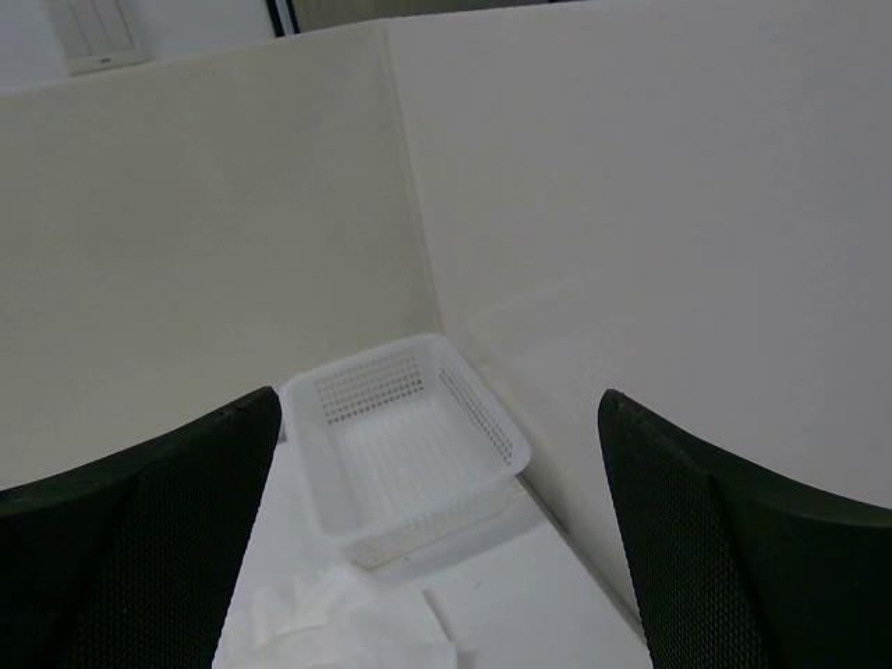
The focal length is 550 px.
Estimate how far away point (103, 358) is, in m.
0.729
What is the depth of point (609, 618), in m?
0.555
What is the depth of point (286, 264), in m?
0.772
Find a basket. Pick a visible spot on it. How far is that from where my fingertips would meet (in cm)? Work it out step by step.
Where the fingertips would meet: pixel (436, 401), depth ≈ 14.9 cm
Basket: pixel (410, 449), depth ≈ 79.8 cm
Ahead = object depth − fingertip depth = 79.8 − 14.9 = 64.9 cm
Right of the fingertips ≈ -6.4 cm
Down from the fingertips ≈ 15.4 cm
Straight-line distance = √(ahead² + right² + down²) = √(64.9² + (-6.4)² + 15.4²) = 67.0 cm
